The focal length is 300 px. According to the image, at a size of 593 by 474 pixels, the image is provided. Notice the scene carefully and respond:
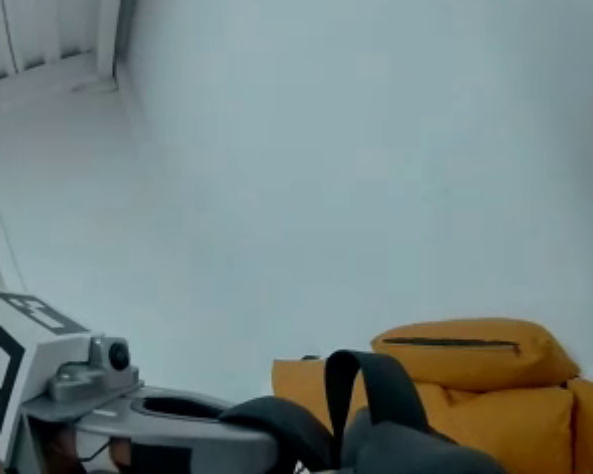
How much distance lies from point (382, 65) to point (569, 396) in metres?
0.62

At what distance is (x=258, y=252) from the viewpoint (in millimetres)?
1094

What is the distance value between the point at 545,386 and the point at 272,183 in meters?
0.83

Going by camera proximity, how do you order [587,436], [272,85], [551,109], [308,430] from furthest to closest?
1. [272,85]
2. [551,109]
3. [587,436]
4. [308,430]

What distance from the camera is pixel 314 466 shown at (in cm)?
12.3

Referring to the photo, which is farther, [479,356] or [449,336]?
[449,336]

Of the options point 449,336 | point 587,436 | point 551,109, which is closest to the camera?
point 587,436

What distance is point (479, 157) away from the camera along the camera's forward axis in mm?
438

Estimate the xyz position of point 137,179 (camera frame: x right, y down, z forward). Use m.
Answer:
(-0.949, -0.370, 1.898)

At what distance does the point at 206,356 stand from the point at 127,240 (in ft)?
2.63

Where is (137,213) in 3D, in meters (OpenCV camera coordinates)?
(-0.925, -0.166, 1.844)

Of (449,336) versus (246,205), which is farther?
(246,205)

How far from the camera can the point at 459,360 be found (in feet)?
1.28

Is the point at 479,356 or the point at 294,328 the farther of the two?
the point at 294,328

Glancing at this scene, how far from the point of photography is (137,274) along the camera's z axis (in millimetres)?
1748

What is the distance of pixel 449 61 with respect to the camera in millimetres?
442

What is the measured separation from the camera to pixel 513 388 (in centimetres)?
32.3

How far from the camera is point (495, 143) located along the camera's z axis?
0.41 metres

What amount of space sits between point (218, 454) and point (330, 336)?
2.605ft

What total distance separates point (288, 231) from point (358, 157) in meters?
0.35

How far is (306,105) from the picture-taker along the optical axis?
2.405 ft

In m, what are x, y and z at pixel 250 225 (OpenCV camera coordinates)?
(-0.157, -0.039, 1.096)

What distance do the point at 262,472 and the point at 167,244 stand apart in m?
1.88
